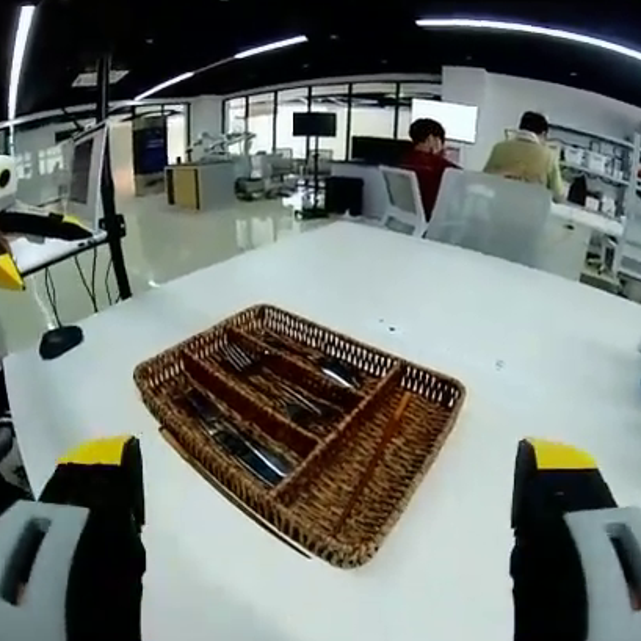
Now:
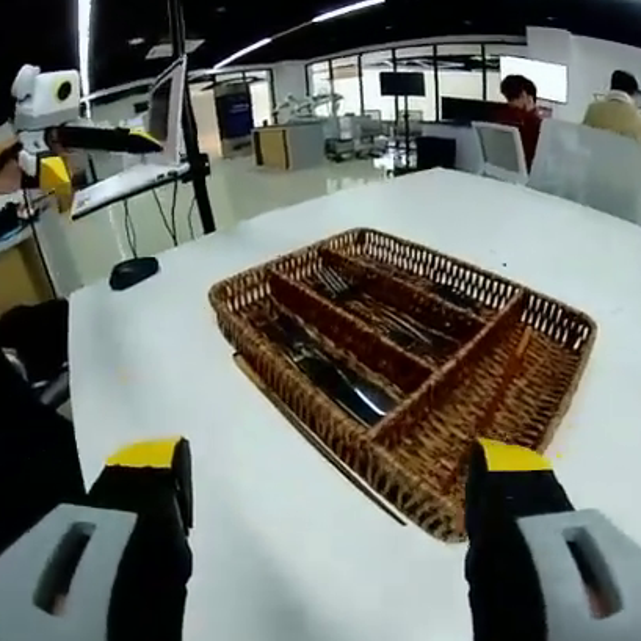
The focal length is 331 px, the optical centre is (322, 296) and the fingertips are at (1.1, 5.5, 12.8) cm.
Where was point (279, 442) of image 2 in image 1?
[203, 499]
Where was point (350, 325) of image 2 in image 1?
[251, 404]
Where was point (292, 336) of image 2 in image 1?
[205, 411]
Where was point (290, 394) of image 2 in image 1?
[209, 463]
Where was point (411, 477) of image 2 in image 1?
[306, 524]
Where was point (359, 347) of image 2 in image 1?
[261, 420]
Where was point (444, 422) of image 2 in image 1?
[333, 478]
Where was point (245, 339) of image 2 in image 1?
[169, 418]
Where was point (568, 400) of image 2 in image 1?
[436, 452]
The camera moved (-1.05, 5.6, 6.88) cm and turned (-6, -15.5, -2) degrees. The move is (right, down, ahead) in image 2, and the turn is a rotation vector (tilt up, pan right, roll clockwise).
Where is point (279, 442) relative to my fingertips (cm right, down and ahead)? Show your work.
In image 1: (203, 499)
Lens distortion: too large to triangulate
Depth ~ 24.8 cm
Right of the camera ~ -3.5 cm
Down from the camera ~ 11.8 cm
From the fingertips = (right, down, depth) - fingertips = (-3.5, 11.8, 24.8) - (1.1, 5.5, 12.8) = (-4.6, 6.3, 12.0) cm
Between the fingers? no
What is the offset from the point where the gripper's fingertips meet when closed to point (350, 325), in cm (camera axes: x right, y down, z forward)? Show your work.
In image 1: (251, 404)
Lens distortion: too large to triangulate
Depth ~ 30.8 cm
Right of the camera = (x - centre x) * depth / focal length = (350 - 322) * 30.8 / 331 = 2.6 cm
Down from the camera = (y - centre y) * depth / focal length = (325 - 296) * 30.8 / 331 = 2.7 cm
From the fingertips = (right, down, depth) - fingertips = (2.6, 2.7, 30.8) - (1.1, 5.5, 12.8) = (1.5, -2.8, 18.0) cm
Between the fingers? no
